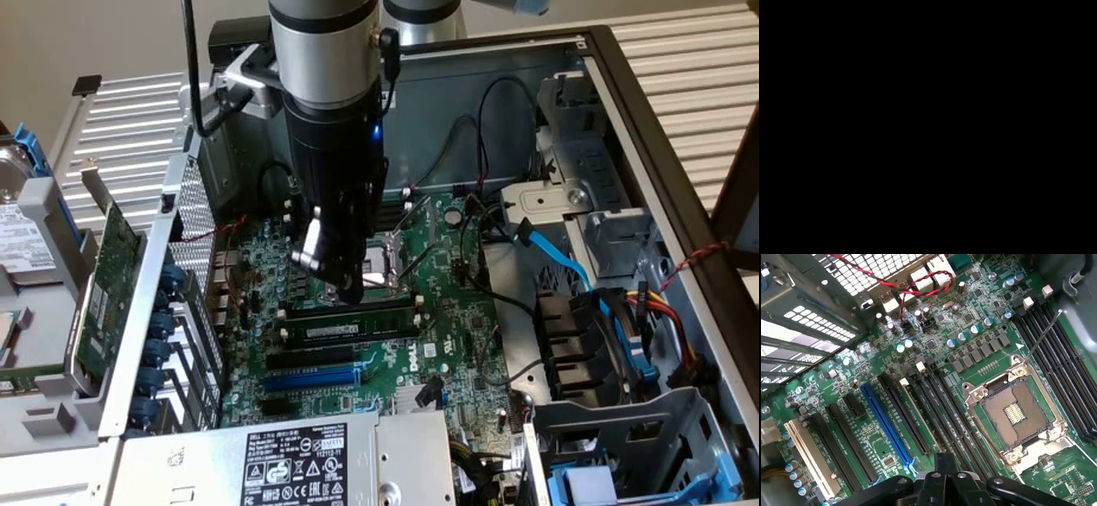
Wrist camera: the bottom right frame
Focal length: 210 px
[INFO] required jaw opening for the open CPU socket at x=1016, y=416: 77 millimetres
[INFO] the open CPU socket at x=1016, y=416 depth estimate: 207 millimetres
